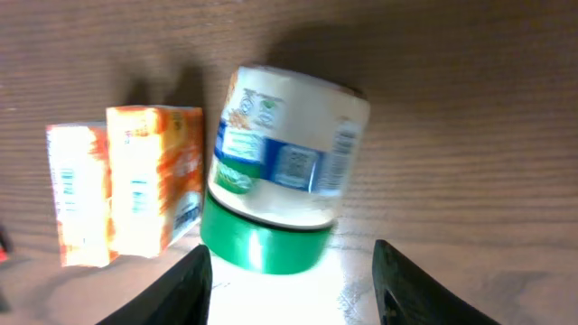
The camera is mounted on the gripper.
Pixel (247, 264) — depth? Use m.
0.124 meters
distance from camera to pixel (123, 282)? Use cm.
21.4 centimeters
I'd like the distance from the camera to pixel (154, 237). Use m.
0.145 meters
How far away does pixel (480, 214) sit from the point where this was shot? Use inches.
6.8 inches
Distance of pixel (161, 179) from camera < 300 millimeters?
yes
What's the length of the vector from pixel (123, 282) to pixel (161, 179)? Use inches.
4.8 inches
